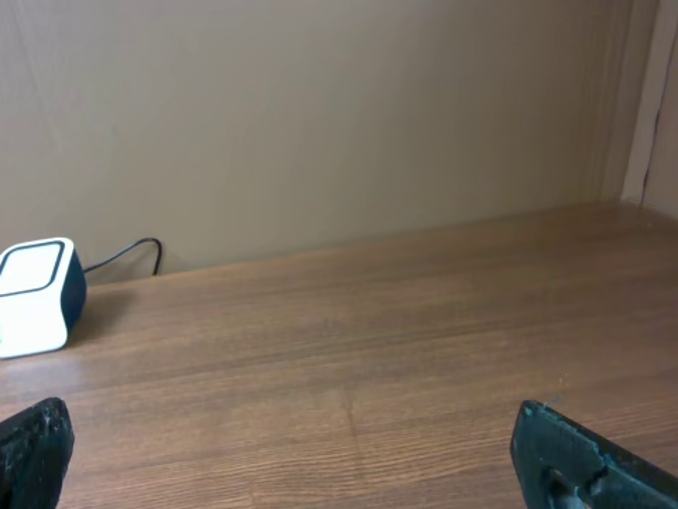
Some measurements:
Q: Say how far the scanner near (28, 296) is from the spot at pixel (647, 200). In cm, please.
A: Approx. 80.0 cm
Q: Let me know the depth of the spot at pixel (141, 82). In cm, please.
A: Approx. 52.9 cm
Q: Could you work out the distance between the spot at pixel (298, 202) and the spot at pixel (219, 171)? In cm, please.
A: Approx. 11.4 cm
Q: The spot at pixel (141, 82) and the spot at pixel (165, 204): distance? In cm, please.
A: Approx. 15.4 cm
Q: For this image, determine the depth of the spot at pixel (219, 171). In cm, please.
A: Approx. 58.8 cm
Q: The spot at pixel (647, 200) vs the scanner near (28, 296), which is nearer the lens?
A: The scanner near (28, 296)
